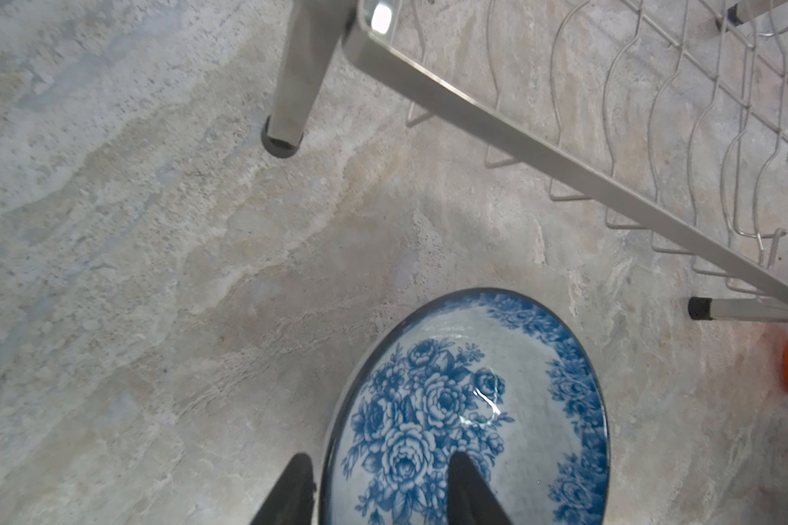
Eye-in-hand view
The separation between the fingertips and the blue floral bowl at (475, 380) measures 7.5 centimetres.
